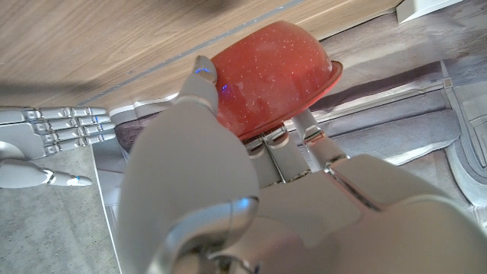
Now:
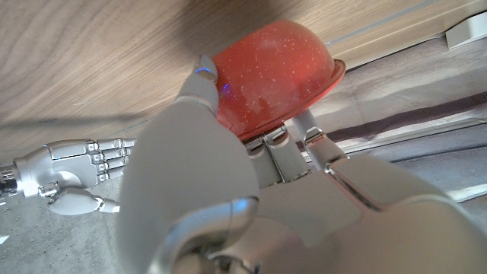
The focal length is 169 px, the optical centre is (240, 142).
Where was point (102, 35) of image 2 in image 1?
out of view
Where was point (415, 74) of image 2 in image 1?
[370, 48]
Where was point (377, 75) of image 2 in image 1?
[336, 49]
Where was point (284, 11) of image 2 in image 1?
out of view
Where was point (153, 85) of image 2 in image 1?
[89, 45]
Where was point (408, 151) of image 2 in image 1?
[361, 122]
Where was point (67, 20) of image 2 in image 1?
out of view
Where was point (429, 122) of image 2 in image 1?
[379, 94]
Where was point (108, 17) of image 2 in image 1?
out of view
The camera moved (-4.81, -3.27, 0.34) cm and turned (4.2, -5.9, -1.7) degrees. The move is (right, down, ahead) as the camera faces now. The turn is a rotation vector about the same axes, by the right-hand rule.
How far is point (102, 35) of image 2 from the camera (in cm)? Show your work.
In image 1: out of view, so can't triangulate
Estimated depth ≈ 15.1 cm
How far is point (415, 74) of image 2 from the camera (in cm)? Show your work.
In image 1: (370, 48)
Lens distortion: small, but non-square pixels can throw off triangulation
Estimated depth ≈ 46.9 cm
